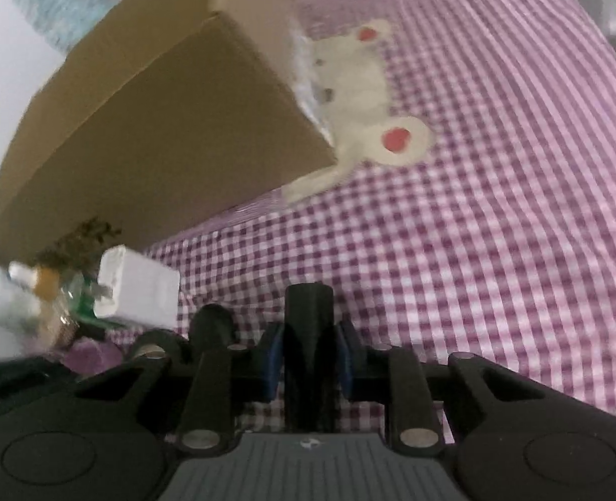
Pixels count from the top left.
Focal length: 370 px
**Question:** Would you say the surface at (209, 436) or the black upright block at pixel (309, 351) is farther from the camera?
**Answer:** Probably the black upright block at pixel (309, 351).

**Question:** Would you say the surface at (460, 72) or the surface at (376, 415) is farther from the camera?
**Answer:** Probably the surface at (460, 72).

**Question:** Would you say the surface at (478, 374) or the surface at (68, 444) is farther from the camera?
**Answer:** Probably the surface at (478, 374).

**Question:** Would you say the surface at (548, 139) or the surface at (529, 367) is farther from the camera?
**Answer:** Probably the surface at (548, 139).

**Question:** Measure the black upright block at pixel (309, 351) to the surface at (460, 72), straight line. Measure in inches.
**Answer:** Close to 7.4 in.

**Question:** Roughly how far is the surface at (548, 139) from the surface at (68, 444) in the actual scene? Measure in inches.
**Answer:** The distance is about 8.6 in.

